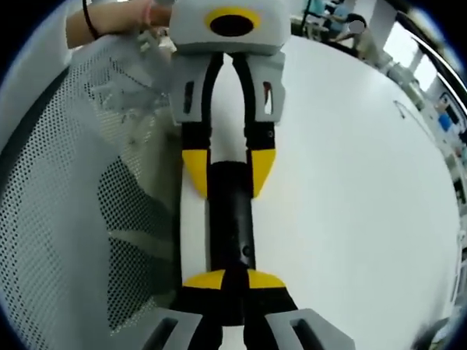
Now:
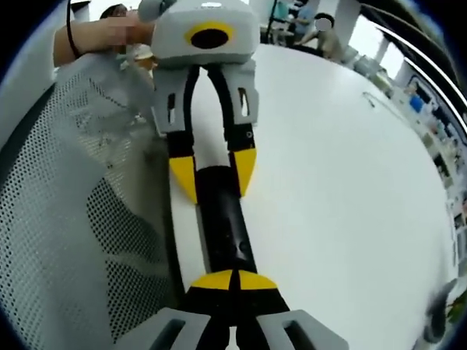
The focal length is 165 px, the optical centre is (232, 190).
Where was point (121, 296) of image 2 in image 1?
[122, 277]
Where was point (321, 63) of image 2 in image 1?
[355, 64]
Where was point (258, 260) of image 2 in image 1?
[259, 263]
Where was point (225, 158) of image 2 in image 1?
[242, 154]
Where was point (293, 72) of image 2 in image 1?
[325, 70]
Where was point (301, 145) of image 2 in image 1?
[324, 149]
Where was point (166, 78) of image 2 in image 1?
[185, 65]
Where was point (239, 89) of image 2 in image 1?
[264, 83]
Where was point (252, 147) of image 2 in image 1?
[272, 147]
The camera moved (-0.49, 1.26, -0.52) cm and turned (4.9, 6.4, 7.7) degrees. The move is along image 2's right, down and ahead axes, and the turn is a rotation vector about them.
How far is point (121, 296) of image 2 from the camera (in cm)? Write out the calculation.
Match in image 1: (122, 277)
Lens distortion: too large to triangulate
Depth: about 9.9 cm
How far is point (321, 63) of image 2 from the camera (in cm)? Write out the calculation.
Match in image 1: (355, 64)
Lens distortion: too large to triangulate
Depth: about 50.9 cm
